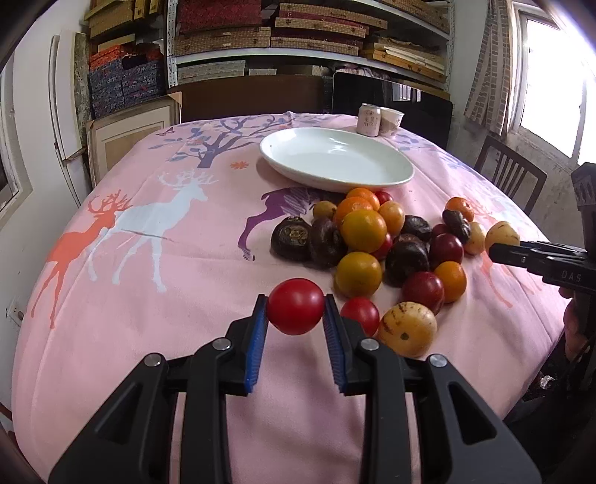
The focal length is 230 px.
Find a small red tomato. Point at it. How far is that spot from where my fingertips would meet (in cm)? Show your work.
Where the fingertips would meet: at (294, 305), depth ~ 13.1 cm
Small red tomato: at (297, 301), depth ~ 10.5 cm
Ahead = object depth - fingertip depth = 10.5 - 13.1 = -2.6 cm
Right of the fingertips ~ 0.1 cm
Down from the fingertips ~ -0.8 cm
Total distance = sqrt(ahead**2 + right**2 + down**2) = sqrt((-2.6)**2 + 0.1**2 + (-0.8)**2) = 2.7 cm
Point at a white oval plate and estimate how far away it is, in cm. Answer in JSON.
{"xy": [334, 160], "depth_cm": 38.4}
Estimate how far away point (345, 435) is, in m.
0.10
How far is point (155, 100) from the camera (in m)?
0.91
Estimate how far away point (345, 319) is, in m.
0.09
